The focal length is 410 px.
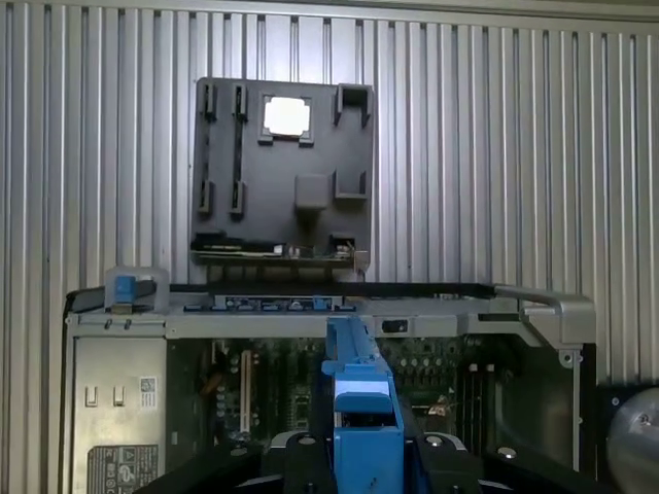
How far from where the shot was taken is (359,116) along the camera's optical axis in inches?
18.85

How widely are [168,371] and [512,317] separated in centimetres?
28.0

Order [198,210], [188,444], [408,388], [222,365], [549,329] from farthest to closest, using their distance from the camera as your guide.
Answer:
[408,388] > [198,210] > [222,365] > [188,444] > [549,329]

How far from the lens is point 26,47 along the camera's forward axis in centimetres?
45.4

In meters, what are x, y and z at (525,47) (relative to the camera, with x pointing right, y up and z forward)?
(0.249, 0.258, 0.506)

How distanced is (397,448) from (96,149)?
0.481 meters

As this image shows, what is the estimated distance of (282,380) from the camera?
455 mm

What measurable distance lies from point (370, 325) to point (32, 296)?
391 millimetres

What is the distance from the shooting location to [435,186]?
0.488 meters

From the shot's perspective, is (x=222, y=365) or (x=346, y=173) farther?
(x=346, y=173)

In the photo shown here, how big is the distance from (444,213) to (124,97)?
39.9 cm

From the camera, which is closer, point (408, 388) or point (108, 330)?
point (108, 330)

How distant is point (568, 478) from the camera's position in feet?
0.277

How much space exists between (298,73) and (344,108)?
6.9 cm

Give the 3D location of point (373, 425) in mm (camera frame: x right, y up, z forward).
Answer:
(12, -47, 109)

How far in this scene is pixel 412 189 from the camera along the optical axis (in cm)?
48.7

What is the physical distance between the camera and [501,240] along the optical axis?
49.6 centimetres

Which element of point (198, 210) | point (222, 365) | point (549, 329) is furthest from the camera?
point (198, 210)

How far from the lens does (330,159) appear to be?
18.65 inches

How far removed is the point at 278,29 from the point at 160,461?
461 millimetres

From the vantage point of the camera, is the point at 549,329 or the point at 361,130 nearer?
the point at 549,329

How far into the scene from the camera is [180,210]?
0.461 metres

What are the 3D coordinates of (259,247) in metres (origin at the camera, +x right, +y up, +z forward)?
(-0.067, 0.004, 0.398)
